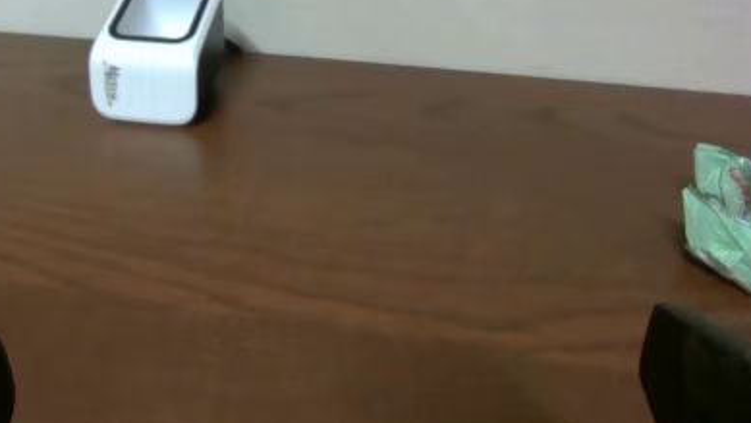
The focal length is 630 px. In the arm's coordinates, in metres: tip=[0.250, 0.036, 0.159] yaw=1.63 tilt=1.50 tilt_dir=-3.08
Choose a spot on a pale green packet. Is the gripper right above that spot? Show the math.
Pale green packet: at (723, 196)
Going straight down, the gripper lands: below the image
Offset right in the image ≈ 0.249 m
Offset up in the image ≈ 0.252 m
Image right, in the arm's axes = (cos(yaw), sin(yaw)) = (cos(1.63), sin(1.63)) = (-0.059, 0.998)
Image up, in the arm's axes = (-sin(yaw), cos(yaw)) = (-0.998, -0.059)
Move = offset right × image right + offset up × image up = 0.249 × (-0.059, 0.998) + 0.252 × (-0.998, -0.059) = (-0.266, 0.234) m
New position = tip + move = (0.250, 0.036) + (-0.266, 0.234) = (-0.016, 0.270) m
Distance to move = √((-0.266)² + 0.234²) = 0.354 m
Lined up (within 0.02 m)? 0.354 ≥ 0.02, so no
